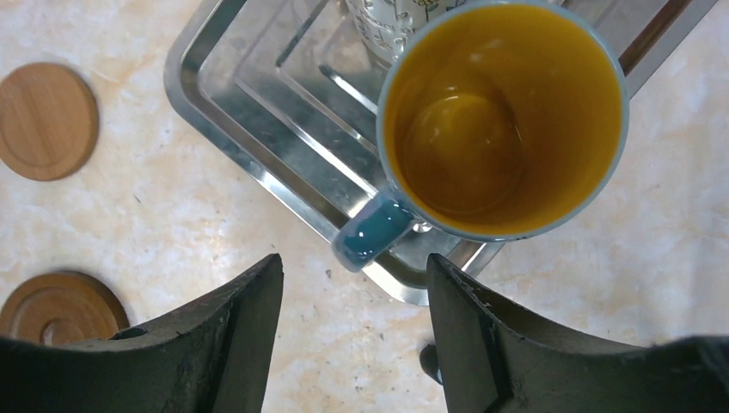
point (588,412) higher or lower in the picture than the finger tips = lower
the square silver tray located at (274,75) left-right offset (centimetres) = left by 6
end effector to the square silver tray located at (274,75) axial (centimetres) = 16
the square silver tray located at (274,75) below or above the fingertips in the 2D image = above
